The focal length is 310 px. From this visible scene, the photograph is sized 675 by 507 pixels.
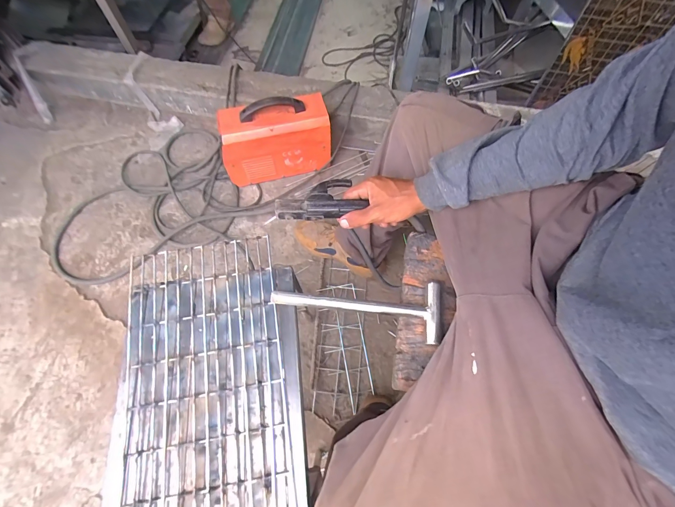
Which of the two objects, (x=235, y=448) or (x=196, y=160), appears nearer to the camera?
(x=235, y=448)

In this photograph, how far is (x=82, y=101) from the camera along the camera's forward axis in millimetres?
1168

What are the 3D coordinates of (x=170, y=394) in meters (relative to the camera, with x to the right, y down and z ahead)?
(-0.233, 0.197, 0.434)

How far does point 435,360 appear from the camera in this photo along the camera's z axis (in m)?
0.384

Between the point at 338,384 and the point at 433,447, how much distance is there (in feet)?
1.692

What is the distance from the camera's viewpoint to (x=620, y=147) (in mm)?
325

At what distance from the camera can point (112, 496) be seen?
390 mm

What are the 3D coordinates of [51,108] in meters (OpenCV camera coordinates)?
(-1.038, -0.526, 1.128)

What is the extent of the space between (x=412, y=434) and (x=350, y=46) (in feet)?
6.490

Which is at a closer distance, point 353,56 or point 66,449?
point 66,449

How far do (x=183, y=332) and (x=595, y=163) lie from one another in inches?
22.58

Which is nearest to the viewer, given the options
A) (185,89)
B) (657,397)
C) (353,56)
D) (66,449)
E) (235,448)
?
(657,397)

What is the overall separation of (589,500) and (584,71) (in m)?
1.204

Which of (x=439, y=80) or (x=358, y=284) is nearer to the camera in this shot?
(x=358, y=284)

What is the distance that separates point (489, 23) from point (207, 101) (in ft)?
4.443

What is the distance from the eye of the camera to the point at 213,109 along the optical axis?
111.2cm

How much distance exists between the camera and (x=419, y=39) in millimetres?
1157

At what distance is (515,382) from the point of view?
0.328 metres

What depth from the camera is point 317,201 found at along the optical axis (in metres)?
0.472

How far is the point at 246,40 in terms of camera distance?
175.9 centimetres

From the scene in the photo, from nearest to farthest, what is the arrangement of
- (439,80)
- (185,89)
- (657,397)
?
(657,397)
(185,89)
(439,80)

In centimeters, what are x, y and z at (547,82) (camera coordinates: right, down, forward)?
(70.6, -57.3, 104.6)

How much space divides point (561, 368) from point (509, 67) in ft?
6.692
